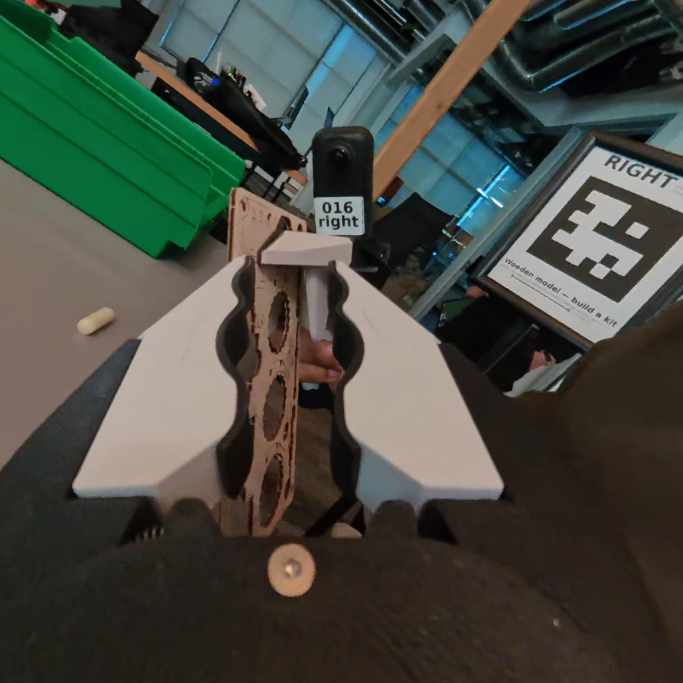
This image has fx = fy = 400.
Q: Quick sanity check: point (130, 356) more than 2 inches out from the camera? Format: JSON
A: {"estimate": true}
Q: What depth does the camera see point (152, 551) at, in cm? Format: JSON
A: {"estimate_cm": 5.2}
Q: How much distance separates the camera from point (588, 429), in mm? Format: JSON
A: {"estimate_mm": 295}
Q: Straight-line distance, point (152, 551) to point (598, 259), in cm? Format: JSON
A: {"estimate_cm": 74.6}
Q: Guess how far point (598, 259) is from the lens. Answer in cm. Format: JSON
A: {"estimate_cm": 65.2}
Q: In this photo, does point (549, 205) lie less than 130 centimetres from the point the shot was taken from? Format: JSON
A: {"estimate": true}
